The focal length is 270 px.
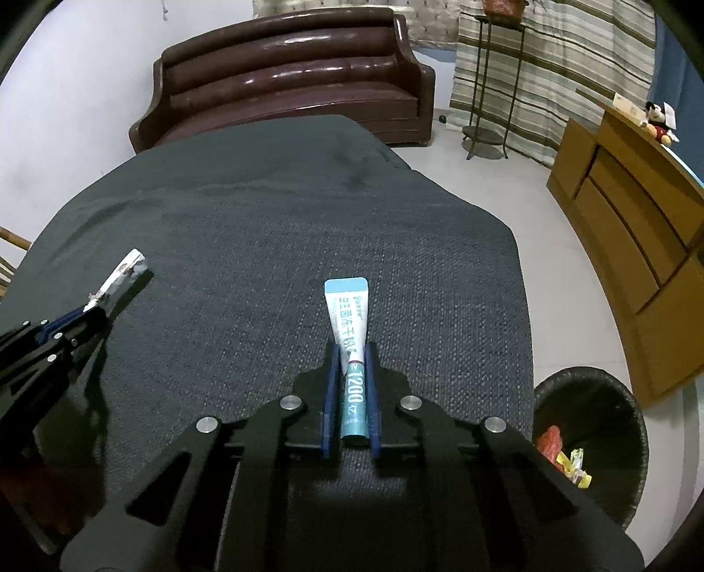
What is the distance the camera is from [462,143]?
1548 mm

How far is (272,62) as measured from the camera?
1.34m

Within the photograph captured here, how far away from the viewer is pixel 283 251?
17.2 centimetres

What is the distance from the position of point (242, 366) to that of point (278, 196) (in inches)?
5.70

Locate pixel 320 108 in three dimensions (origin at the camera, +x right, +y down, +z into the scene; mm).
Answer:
(-179, -979, 1264)

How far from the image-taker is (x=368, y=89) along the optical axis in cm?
135.6

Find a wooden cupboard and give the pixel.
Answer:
[625, 246]

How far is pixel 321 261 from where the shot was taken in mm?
165

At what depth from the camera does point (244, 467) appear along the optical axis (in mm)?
49

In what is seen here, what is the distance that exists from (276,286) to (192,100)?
2.05 meters

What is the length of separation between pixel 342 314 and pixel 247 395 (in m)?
0.06

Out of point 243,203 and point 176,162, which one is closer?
point 243,203

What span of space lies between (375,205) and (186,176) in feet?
0.84

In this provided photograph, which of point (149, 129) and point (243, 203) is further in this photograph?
point (149, 129)

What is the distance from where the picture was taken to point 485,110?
1.39 m

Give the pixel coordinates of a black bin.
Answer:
(589, 445)

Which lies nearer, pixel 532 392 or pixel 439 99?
pixel 532 392

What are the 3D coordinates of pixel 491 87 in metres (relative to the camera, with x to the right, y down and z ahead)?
(0.896, -1.281, 1.236)

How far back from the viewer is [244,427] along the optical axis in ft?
0.22

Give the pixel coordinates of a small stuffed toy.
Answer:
(660,120)
